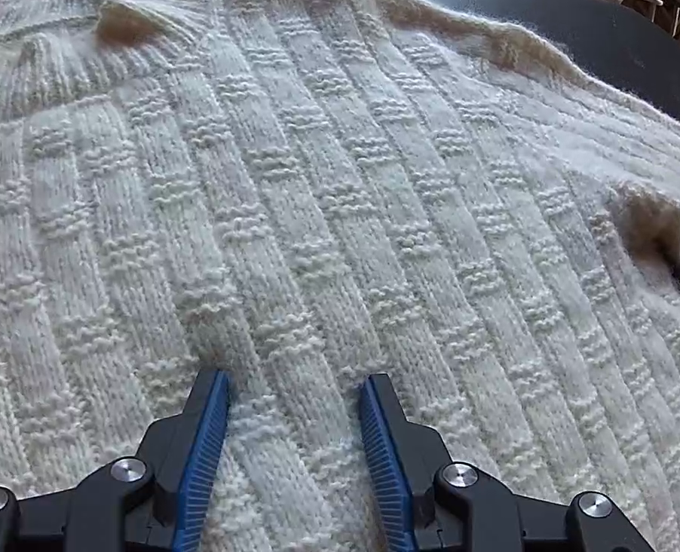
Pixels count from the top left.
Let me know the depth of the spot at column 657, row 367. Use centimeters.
15.1 centimeters

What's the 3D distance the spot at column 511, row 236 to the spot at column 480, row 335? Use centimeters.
4.4 centimeters

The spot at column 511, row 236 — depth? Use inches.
6.4 inches

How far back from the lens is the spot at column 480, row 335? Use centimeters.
14.2 centimeters

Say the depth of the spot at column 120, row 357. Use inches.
4.4 inches

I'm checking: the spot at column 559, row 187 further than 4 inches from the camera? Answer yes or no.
yes

